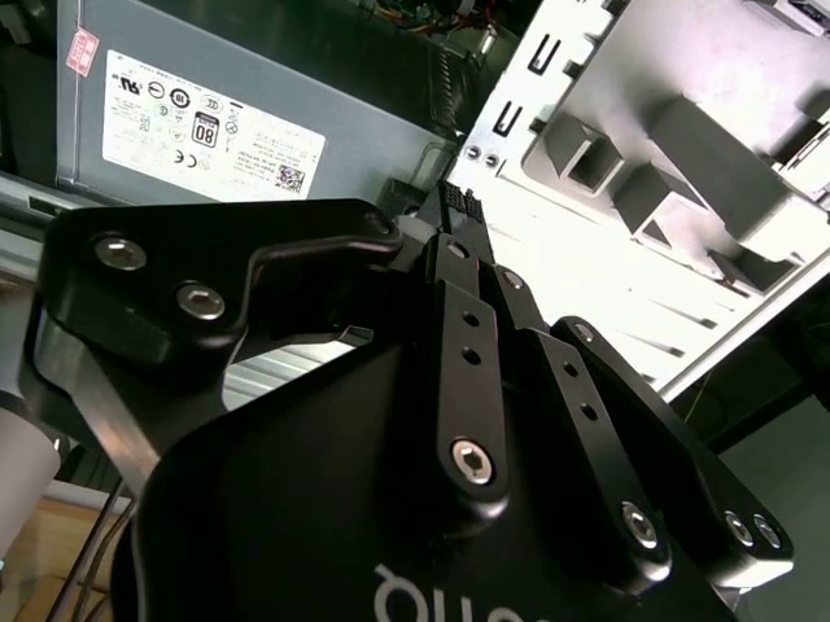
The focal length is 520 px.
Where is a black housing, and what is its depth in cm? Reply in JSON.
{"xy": [389, 544], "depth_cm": 6.3}
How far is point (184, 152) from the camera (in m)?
0.20
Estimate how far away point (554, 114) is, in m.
0.34
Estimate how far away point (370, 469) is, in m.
0.07
